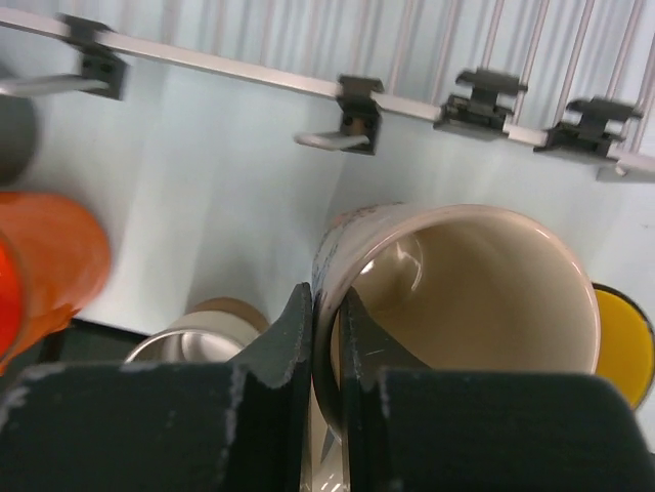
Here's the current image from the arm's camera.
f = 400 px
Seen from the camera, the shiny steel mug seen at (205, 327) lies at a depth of 21 centimetres.
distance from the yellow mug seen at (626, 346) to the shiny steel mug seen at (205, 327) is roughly 22 centimetres
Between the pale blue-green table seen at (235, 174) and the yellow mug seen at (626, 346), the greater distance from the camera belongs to the pale blue-green table.
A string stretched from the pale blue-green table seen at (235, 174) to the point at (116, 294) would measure 12 centimetres.
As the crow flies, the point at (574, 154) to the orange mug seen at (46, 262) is 26 centimetres.
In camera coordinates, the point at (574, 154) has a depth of 19 centimetres.
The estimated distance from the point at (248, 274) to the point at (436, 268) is 13 centimetres.
